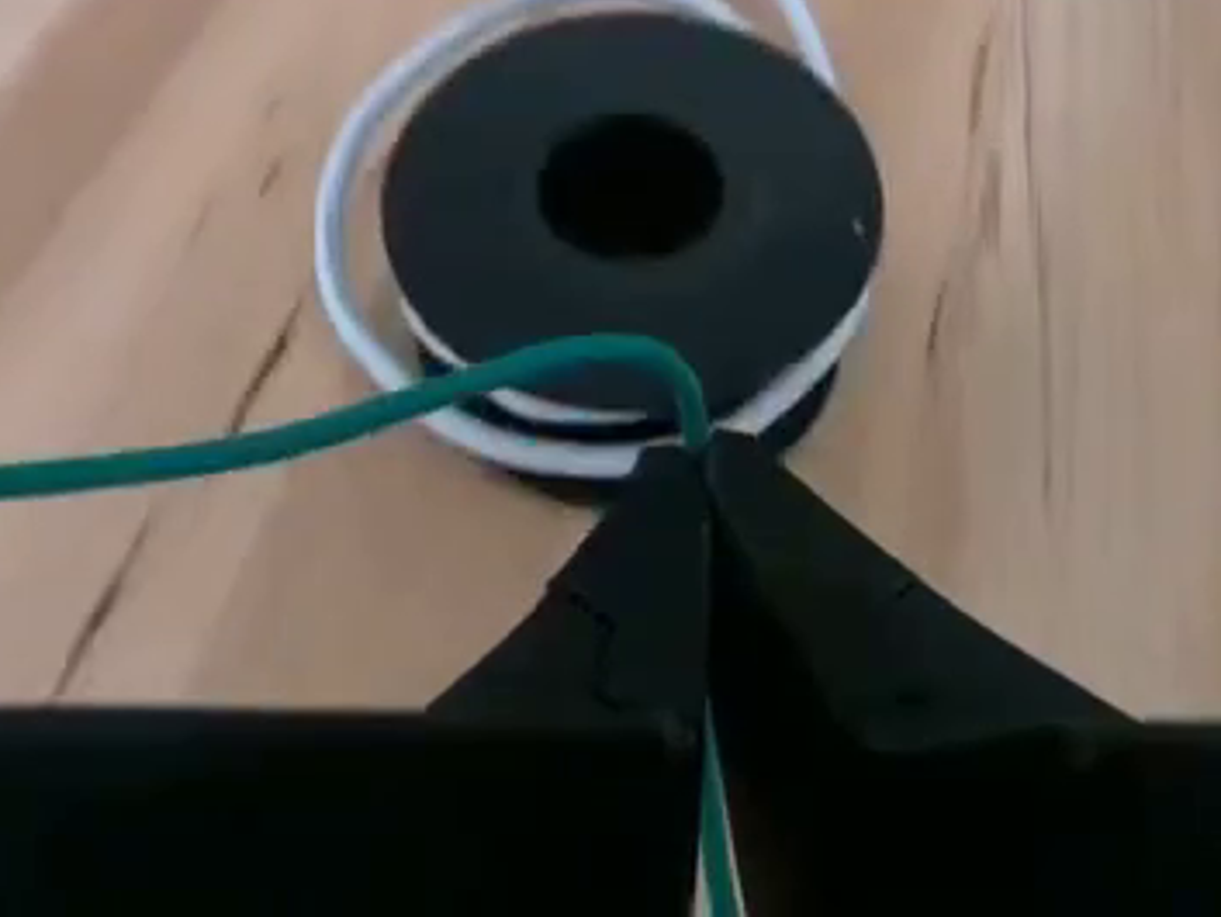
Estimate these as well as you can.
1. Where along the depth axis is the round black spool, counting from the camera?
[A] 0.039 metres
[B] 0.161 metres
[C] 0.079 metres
B
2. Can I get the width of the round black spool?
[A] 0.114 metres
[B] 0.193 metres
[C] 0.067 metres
C
